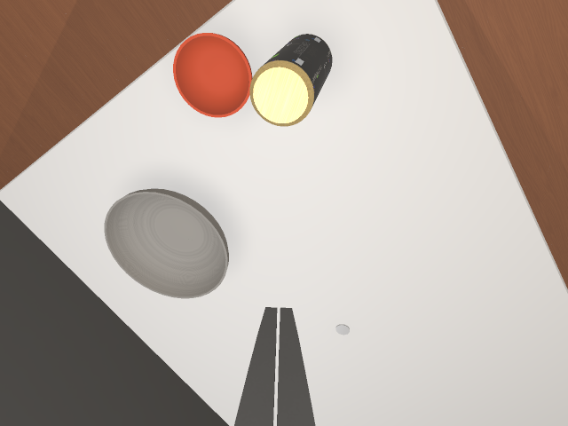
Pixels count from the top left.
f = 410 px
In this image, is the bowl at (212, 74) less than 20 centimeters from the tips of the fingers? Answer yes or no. no
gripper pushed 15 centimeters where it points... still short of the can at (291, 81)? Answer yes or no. yes
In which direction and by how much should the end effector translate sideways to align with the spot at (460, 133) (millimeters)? right: 189 millimeters
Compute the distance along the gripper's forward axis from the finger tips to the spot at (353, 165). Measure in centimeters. 35.2 centimeters
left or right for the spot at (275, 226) left
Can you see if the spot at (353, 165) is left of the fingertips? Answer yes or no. no
